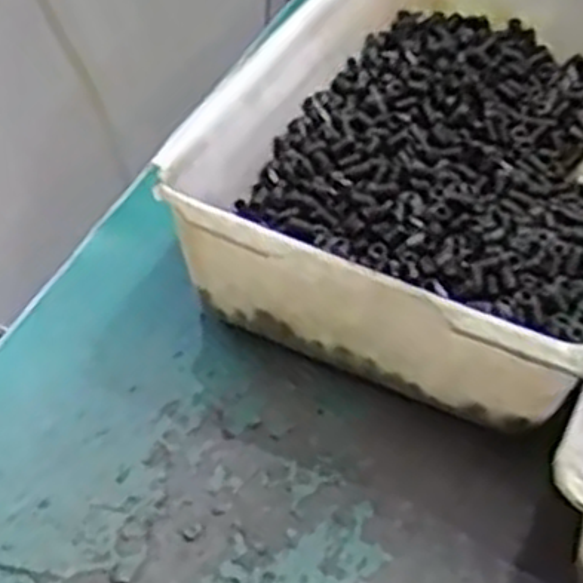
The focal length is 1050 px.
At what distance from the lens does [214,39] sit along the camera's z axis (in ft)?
2.61

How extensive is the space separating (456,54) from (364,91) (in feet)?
0.15

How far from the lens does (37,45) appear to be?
81.0 centimetres

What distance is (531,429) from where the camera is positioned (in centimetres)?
29.1

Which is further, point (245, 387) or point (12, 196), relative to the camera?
point (12, 196)

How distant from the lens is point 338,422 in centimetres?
30.3

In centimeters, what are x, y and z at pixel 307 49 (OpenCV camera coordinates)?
(0.5, -8.3, 36.9)

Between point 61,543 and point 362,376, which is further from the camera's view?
point 362,376

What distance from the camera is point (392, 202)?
13.15 inches

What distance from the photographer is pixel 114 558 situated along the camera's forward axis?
0.875ft

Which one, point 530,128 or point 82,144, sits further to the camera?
point 82,144

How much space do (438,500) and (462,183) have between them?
114mm

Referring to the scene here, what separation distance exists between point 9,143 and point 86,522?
2.233 feet

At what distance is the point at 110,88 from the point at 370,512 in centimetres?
61.0

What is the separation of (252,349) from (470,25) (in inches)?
6.54

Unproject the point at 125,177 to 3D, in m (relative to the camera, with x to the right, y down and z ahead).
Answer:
(-0.135, -0.093, 0.850)

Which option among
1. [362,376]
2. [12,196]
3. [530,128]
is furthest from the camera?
[12,196]

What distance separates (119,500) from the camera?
27.9cm

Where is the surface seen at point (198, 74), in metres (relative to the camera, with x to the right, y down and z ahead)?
(-0.072, -0.166, 0.810)

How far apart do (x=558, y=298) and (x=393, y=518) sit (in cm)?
8.5

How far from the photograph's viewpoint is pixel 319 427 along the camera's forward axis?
301 mm

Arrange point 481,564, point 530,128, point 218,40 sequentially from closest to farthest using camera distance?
1. point 481,564
2. point 530,128
3. point 218,40

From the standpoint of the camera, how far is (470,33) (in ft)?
1.33
